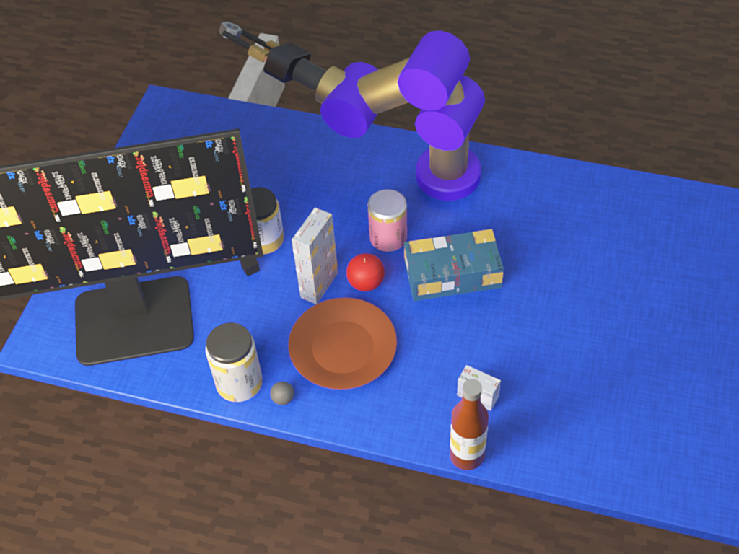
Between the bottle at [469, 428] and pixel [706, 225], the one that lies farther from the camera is pixel [706, 225].
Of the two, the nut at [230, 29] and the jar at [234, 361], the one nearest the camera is the jar.
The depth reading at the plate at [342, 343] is 6.6 feet.
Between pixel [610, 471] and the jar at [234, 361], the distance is 2.2 feet.
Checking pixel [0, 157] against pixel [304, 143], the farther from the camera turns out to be pixel [0, 157].
